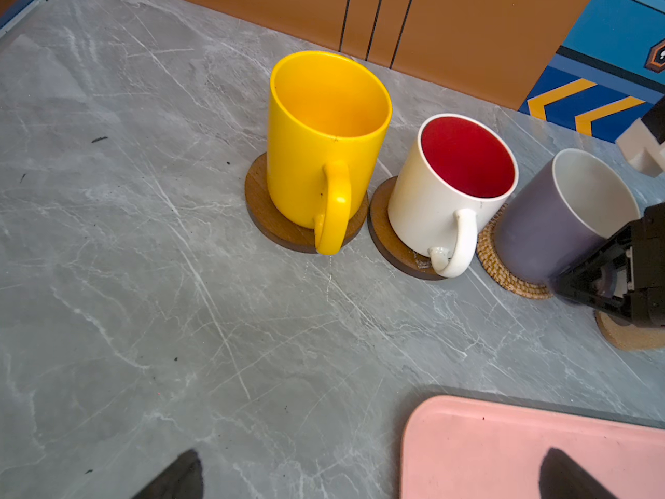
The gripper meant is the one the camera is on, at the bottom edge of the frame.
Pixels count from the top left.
Check: the lavender cup @ (545, 225) lies to the left of the end effector? Return a boolean.
False
Check: the tan woven coaster @ (496, 265) lies to the left of the end effector? Return a boolean.
False
Check: the dark brown coaster @ (264, 219) lies to the left of the end effector? Return a boolean.
True
Question for the scene: gripper goes 400 mm ahead in its facing direction — is the tan woven coaster @ (496, 265) still beyond it? Return a boolean.
False
